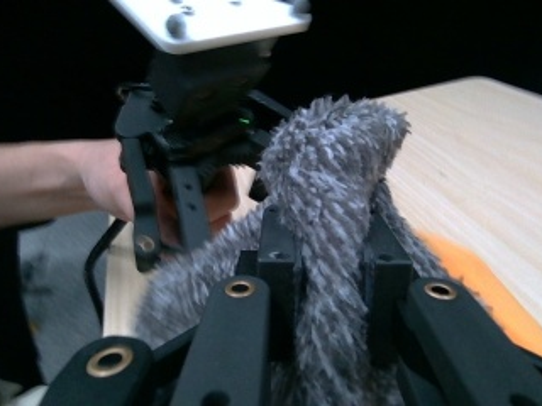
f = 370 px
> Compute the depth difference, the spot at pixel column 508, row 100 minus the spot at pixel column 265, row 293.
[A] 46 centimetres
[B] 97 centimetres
A
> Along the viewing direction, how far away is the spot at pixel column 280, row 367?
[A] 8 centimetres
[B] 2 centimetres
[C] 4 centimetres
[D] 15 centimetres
A
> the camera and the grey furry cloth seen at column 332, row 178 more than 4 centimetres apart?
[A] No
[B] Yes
B
